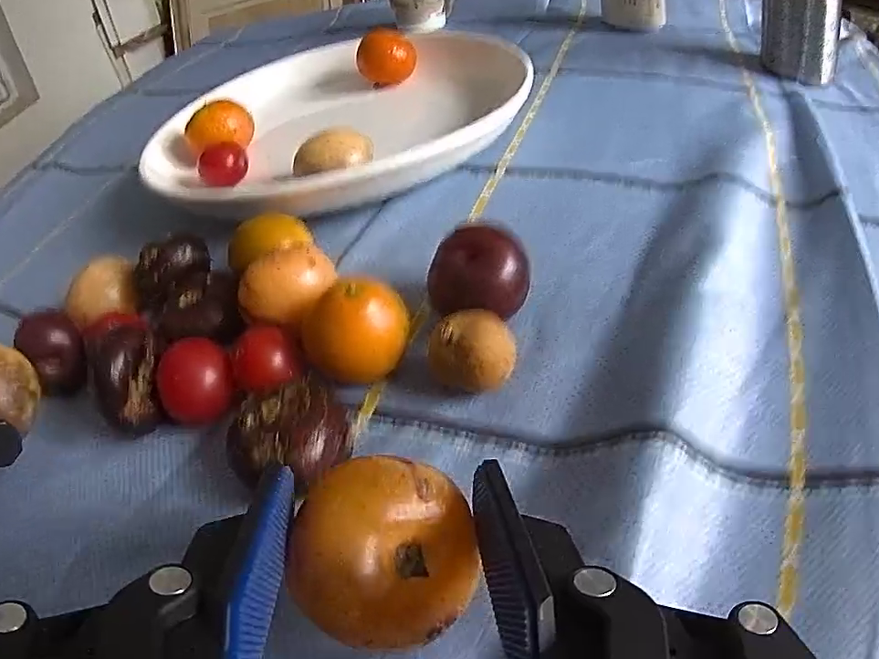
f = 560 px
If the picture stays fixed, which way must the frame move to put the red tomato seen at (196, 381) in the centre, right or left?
Left
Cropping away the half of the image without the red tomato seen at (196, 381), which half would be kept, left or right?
Left
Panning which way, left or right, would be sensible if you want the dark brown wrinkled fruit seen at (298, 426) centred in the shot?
Left
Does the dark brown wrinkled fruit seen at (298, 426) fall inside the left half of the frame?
Yes
